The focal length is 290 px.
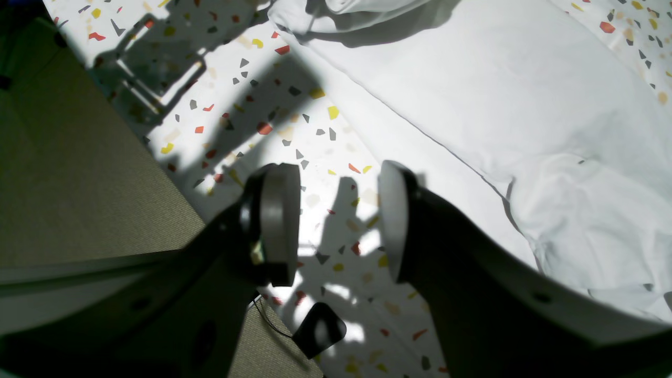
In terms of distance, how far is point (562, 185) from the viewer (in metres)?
0.254

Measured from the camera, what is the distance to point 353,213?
0.260 meters

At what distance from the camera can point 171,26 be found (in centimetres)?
31.4

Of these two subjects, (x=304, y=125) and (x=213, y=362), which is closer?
(x=213, y=362)

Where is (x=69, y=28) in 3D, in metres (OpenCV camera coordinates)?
(-0.312, -0.188, 0.329)

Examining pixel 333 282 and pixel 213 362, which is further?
pixel 333 282

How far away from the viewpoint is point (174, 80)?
30.4 centimetres

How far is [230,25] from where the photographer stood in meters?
0.306

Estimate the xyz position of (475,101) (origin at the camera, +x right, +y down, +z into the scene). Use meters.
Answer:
(0.133, -0.085, 0.274)

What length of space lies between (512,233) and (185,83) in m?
0.351

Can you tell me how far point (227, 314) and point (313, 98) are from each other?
23.4 cm

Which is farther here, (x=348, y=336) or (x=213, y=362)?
(x=348, y=336)

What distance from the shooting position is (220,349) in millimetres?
76

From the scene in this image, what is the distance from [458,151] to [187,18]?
1.048 ft

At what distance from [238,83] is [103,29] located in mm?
183

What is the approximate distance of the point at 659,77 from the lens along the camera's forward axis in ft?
0.862

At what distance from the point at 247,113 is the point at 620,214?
34.9cm

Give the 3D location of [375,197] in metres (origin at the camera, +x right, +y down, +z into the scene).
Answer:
(0.035, 0.007, 0.260)

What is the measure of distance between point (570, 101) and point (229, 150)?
1.071 feet

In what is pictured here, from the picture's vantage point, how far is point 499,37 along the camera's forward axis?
0.283 m

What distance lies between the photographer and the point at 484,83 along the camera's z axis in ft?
0.906
